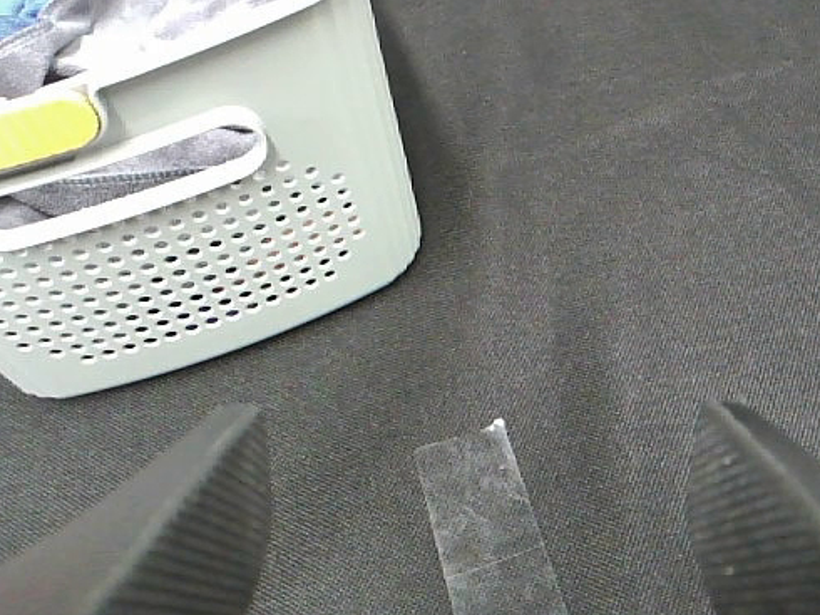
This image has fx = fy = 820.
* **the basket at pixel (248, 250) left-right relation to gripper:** left
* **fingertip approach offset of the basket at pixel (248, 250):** 260 millimetres
